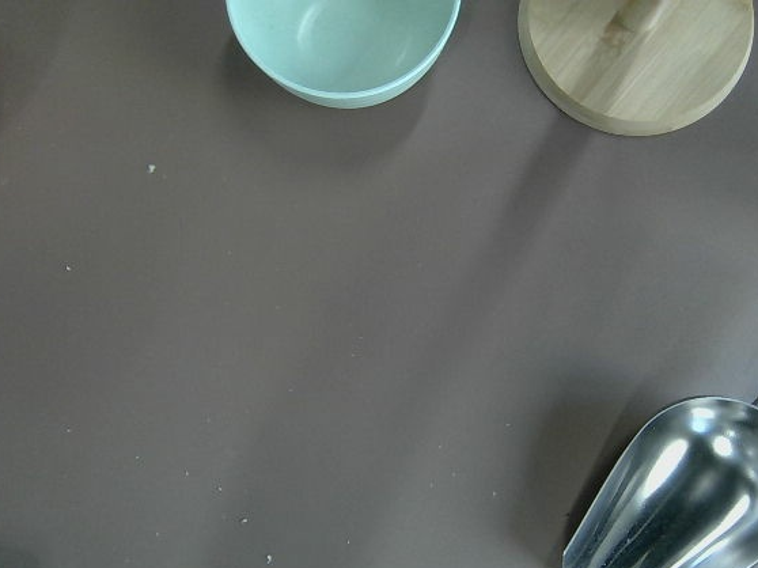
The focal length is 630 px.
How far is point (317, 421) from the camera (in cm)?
38.9
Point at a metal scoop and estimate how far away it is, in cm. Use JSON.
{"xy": [705, 492], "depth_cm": 36.6}
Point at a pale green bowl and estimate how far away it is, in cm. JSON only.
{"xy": [340, 53], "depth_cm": 40.5}
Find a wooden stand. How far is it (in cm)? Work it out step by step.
Position in the image: (629, 67)
Edges: (529, 67), (743, 67)
Apparent size = 743 - 529 = 214 px
Physical size ~ 13.6 cm
Distance from the camera = focal length * physical size / apparent size = 630 * 13.6 / 214 = 40.0 cm
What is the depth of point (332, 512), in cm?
38.4
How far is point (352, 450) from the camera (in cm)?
38.7
